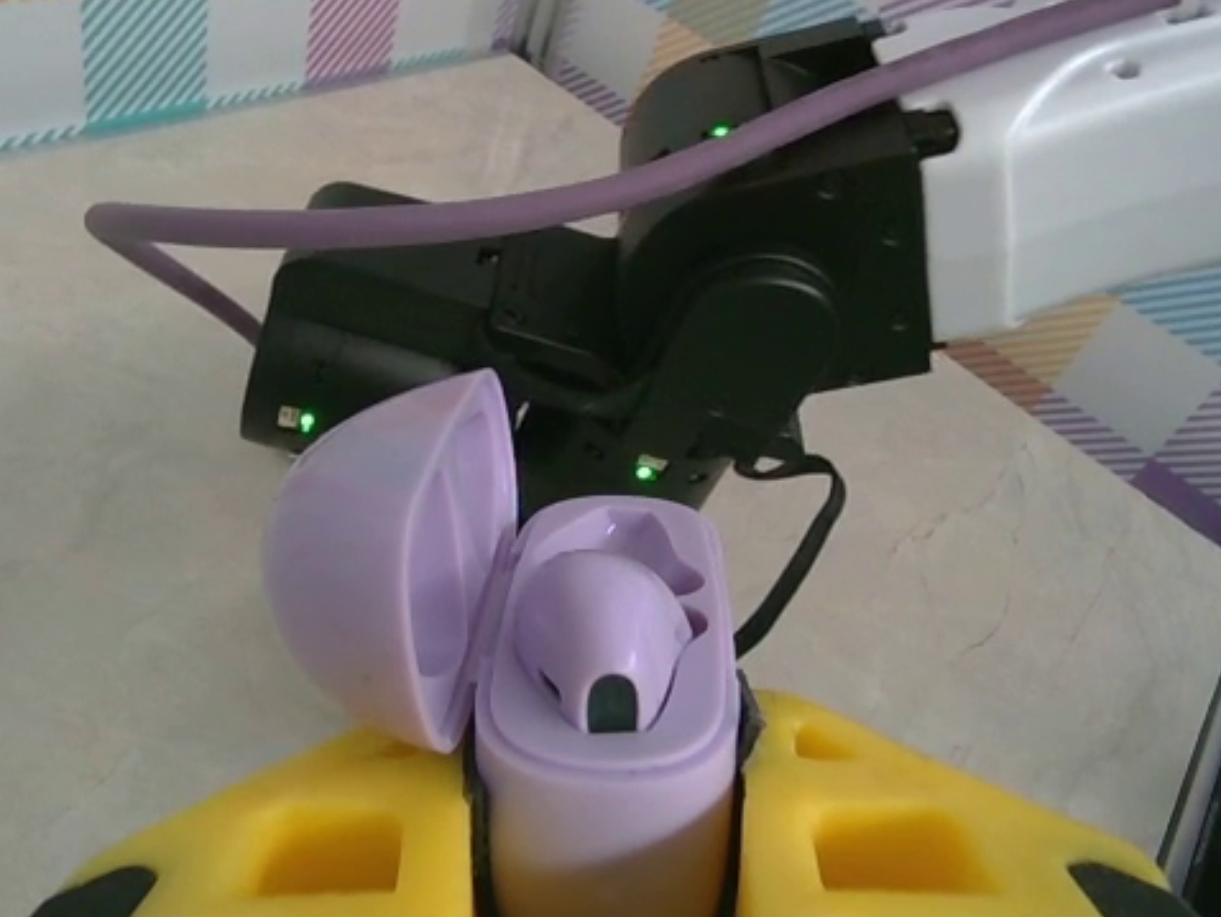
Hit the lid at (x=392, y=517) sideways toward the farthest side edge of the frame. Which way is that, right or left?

Right

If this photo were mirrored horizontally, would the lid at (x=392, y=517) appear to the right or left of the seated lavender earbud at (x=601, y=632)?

Right

